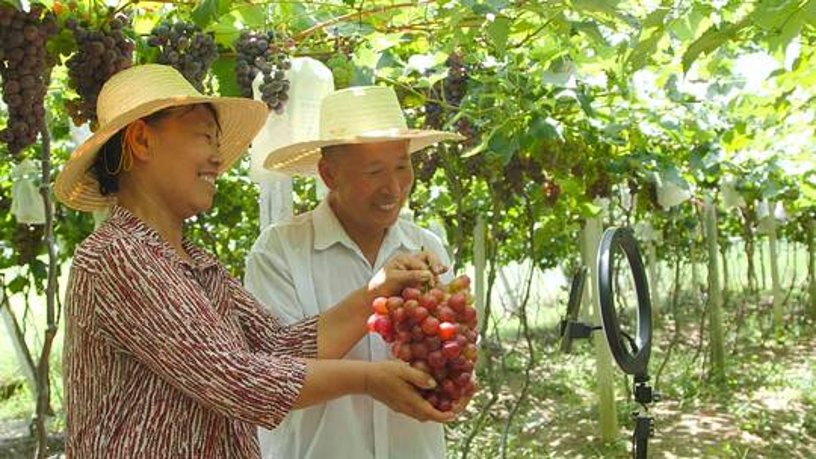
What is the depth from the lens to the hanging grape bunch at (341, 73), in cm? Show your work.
Edges: (339, 54), (339, 89)
Actual size across the view ≈ 11.3 cm
Size in pixels = 89 - 54 = 35 px
Focal length ≈ 910 px
Depth = focal length × actual size / size in pixels = 910 × 11.3 / 35 = 293.8 cm
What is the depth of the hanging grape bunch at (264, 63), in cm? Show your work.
Edges: (270, 31), (271, 109)
Actual size across the view ≈ 21.4 cm
Size in pixels = √((271 - 270)² + (109 - 31)²) = 78 px
Depth = focal length × actual size / size in pixels = 910 × 21.4 / 78 = 249.7 cm
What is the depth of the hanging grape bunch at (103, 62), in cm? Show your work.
Edges: (79, 20), (79, 125)
Actual size across the view ≈ 25.0 cm
Size in pixels = 125 - 20 = 105 px
Depth = focal length × actual size / size in pixels = 910 × 25.0 / 105 = 216.7 cm
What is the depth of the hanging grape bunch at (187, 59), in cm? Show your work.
Edges: (153, 29), (210, 67)
Actual size across the view ≈ 17.5 cm
Size in pixels = √((210 - 153)² + (67 - 29)²) = 69 px
Depth = focal length × actual size / size in pixels = 910 × 17.5 / 69 = 230.8 cm
